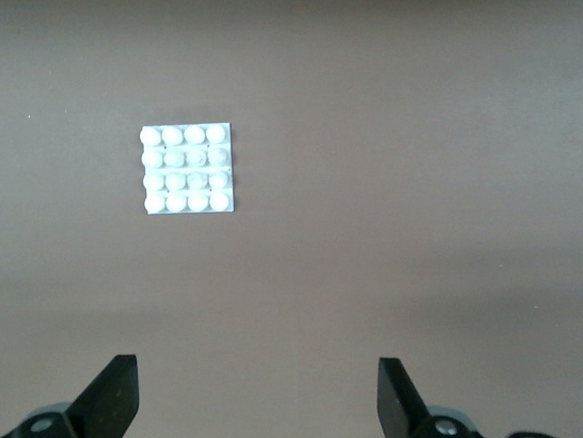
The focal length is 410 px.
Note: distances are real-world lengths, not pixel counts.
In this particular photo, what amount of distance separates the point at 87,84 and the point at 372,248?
0.48 meters

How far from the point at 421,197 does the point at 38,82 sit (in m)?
0.58

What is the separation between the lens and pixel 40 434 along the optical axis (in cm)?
10.1

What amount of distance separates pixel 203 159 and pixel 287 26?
0.22m

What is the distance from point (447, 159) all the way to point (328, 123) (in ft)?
0.58

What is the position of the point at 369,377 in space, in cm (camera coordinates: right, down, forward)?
(11.7, 23.8, 61.9)

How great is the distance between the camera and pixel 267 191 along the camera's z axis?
0.60m

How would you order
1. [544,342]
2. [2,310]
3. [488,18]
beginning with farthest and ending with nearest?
[2,310], [544,342], [488,18]

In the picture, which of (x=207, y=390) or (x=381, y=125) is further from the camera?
(x=207, y=390)

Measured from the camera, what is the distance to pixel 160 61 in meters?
0.59

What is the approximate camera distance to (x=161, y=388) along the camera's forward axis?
639mm

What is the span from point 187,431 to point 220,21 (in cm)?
61.8

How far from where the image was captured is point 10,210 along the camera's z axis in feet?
2.05

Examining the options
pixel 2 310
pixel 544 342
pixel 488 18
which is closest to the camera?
pixel 488 18

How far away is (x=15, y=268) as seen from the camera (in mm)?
633

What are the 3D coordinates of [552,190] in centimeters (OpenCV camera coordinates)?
(36.7, -4.0, 57.8)

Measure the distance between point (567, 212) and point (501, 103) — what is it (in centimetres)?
18.0

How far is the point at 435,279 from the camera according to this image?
1.967ft

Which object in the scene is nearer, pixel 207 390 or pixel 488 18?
pixel 488 18

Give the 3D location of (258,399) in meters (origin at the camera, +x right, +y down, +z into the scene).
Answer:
(-0.050, 0.276, 0.632)

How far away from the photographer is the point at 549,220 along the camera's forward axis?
582mm

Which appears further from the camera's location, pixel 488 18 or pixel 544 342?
pixel 544 342

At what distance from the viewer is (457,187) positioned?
585 mm
